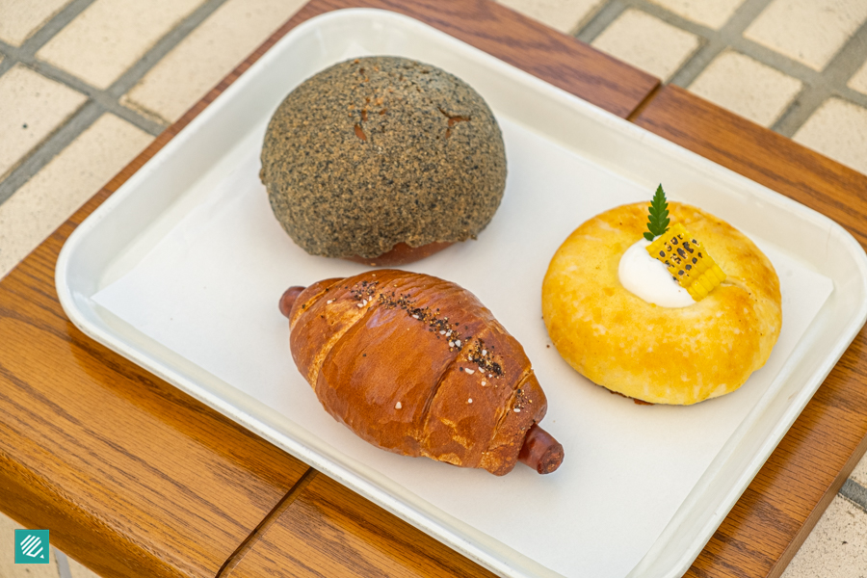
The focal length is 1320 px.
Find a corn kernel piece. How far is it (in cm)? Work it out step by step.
Position in the image: (687, 261)
Edges: (661, 235), (713, 289)
Apparent span = √((713 - 661)² + (289 - 235)²) = 75 px
Physical span ≈ 3.2 cm
Distance from the camera = focal length × physical span / apparent span = 1320 × 3.2 / 75 = 56.3 cm
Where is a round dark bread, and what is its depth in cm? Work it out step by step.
Position in the image: (381, 158)
Edges: (262, 166), (505, 152)
Apparent span = √((505 - 262)² + (166 - 152)²) = 243 px
Physical span ≈ 10.9 cm
Distance from the camera = focal length × physical span / apparent span = 1320 × 10.9 / 243 = 59.2 cm
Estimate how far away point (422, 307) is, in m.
0.552
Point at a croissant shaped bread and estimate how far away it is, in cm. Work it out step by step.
Position in the image: (419, 370)
Edges: (284, 293), (562, 451)
Apparent span = √((562 - 284)² + (451 - 293)²) = 320 px
Physical span ≈ 13.1 cm
Distance from the camera = focal length × physical span / apparent span = 1320 × 13.1 / 320 = 54.0 cm
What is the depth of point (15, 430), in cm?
57.3
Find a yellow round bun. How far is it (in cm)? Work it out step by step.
Position in the image: (652, 329)
Edges: (542, 293), (777, 331)
Apparent span = √((777 - 542)² + (331 - 293)²) = 238 px
Physical span ≈ 10.3 cm
Distance from the camera = focal length × physical span / apparent span = 1320 × 10.3 / 238 = 57.1 cm
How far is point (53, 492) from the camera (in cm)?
55.9
